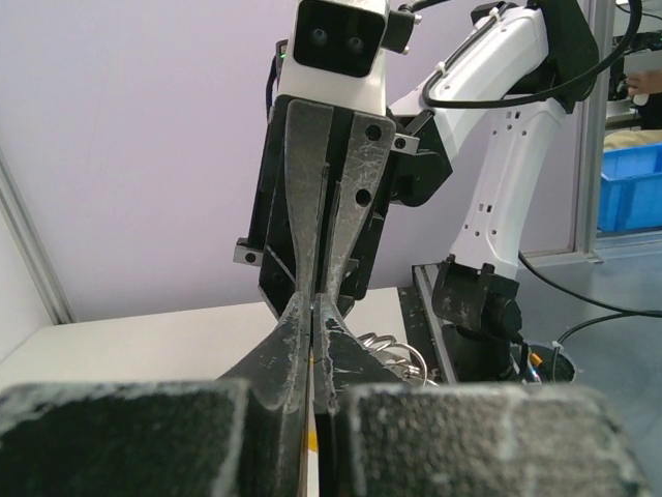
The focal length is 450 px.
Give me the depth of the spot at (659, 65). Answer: Around 76.8 centimeters.
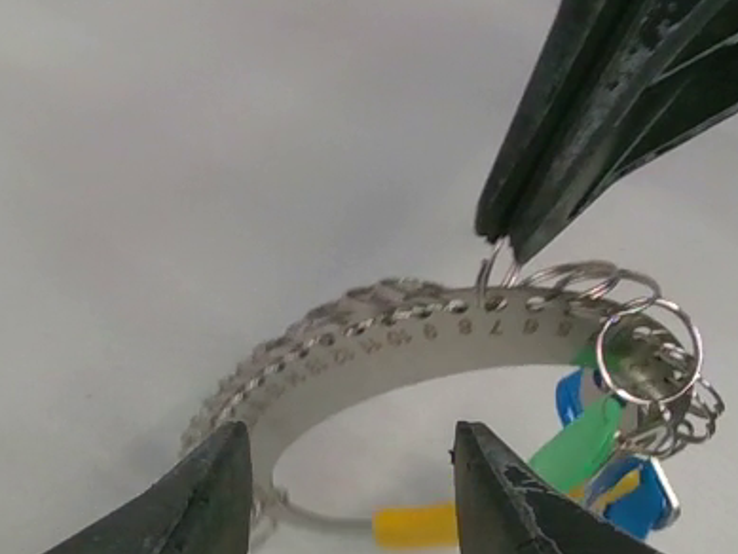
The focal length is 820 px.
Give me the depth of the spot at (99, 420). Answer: Around 29.8 centimeters.
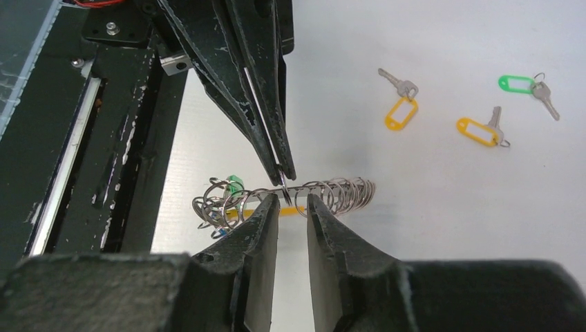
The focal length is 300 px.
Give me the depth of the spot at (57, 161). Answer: Around 28.1 centimeters.
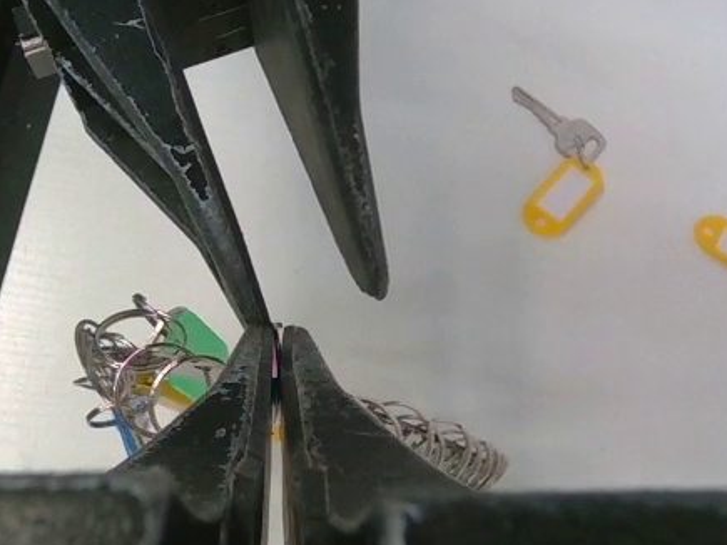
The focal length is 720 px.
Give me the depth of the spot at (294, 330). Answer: Around 14.1 centimeters.
